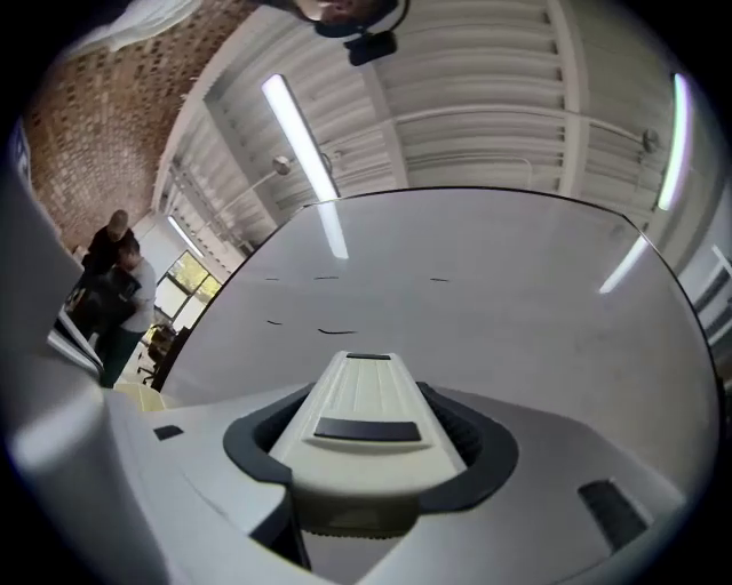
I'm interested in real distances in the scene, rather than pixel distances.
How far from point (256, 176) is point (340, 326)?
239.7 centimetres

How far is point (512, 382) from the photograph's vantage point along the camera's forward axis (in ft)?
0.397

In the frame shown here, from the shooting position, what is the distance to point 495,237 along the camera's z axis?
25.0 centimetres

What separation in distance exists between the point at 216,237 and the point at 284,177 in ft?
5.652

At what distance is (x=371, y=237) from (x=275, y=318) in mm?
209

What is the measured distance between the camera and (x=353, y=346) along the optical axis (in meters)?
0.172

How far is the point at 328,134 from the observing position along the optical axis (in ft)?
3.993

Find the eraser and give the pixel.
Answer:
(366,423)

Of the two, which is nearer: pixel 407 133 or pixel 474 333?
pixel 474 333

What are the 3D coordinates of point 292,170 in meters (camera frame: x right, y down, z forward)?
(-0.810, -1.291, 1.565)

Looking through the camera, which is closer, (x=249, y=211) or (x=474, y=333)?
(x=474, y=333)

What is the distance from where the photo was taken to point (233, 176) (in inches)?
62.80

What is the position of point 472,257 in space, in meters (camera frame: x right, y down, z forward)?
(0.145, -0.044, 0.213)

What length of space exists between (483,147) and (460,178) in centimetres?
34.0

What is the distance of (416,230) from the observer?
0.281 meters

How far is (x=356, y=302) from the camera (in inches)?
8.30

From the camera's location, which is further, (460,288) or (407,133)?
(407,133)

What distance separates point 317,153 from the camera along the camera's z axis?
1.217 meters
